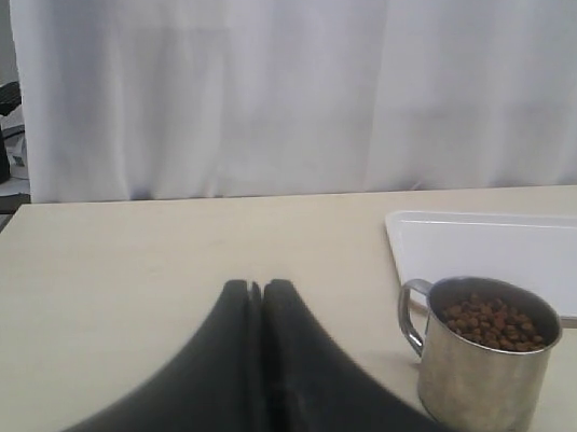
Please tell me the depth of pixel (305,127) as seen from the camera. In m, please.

It's about 0.671m away.

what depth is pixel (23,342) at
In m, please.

Somewhere near 0.435m.

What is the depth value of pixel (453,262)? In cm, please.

It's about 56.3cm away.

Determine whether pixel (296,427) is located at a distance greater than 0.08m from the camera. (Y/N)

N

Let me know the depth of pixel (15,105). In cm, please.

Estimated at 100.9cm.

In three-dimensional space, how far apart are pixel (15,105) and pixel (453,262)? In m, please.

They're about 0.869m apart.

